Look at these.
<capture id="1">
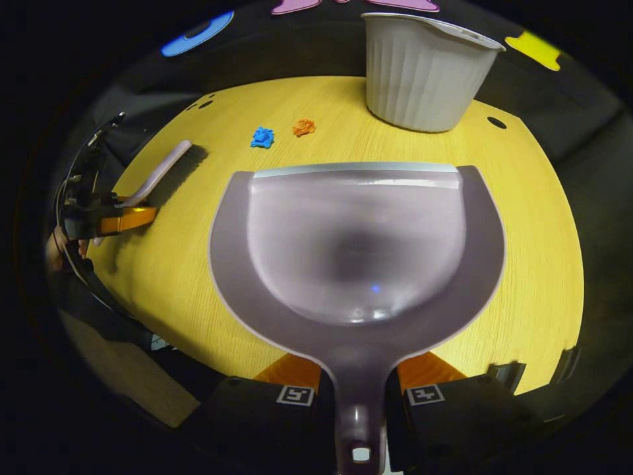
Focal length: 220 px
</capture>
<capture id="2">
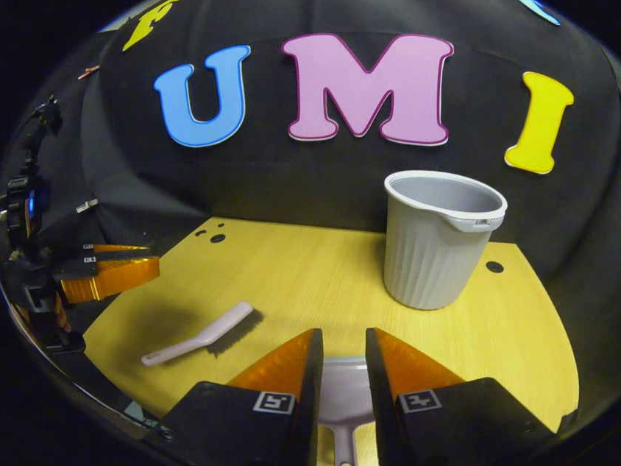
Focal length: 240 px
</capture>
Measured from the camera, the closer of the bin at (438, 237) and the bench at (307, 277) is the bin.
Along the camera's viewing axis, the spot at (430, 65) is 30.6 cm out.
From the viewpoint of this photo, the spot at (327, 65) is 37.4 cm away.
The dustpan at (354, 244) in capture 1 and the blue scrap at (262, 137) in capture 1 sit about 28.3 cm from each other.
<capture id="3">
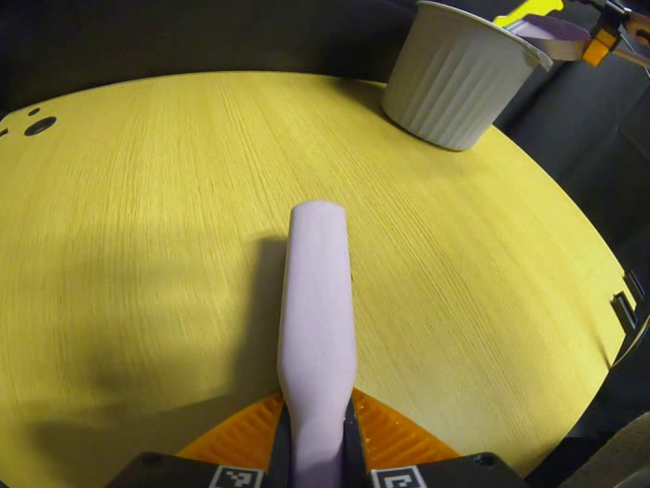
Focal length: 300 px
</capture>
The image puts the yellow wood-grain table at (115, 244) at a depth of 15.2 cm.
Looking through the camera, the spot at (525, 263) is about 24.0 cm away.
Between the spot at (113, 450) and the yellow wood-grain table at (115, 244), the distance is 13.6 cm.
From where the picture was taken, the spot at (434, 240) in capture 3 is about 22.1 cm away.
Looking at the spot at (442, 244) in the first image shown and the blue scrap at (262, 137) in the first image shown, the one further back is the blue scrap at (262, 137) in the first image shown.
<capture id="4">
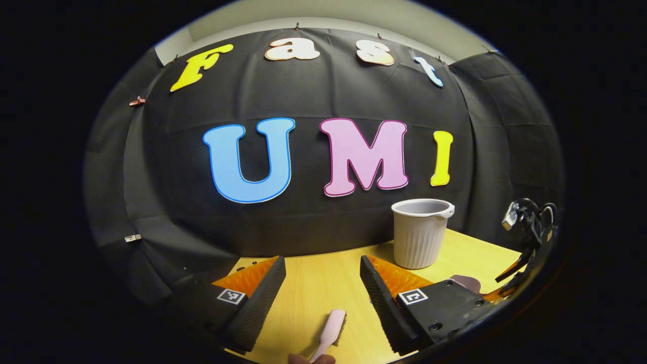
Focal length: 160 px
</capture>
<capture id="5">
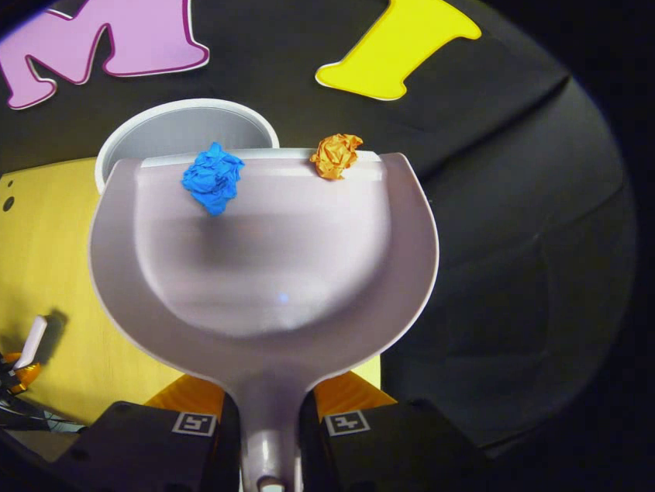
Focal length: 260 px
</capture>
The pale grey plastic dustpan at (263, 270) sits 16.5 cm from the camera.
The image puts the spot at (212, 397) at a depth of 7.9 cm.
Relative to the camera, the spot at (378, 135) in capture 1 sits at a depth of 30.5 cm.
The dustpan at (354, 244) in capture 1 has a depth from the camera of 17.3 cm.
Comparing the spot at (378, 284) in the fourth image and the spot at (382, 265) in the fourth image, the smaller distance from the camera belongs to the spot at (378, 284) in the fourth image.
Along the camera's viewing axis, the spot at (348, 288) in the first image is 16.1 cm out.
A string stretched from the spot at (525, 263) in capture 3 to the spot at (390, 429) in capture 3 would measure 23.6 cm.
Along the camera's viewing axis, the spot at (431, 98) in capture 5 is 35.3 cm out.
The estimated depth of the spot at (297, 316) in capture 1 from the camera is 15.2 cm.
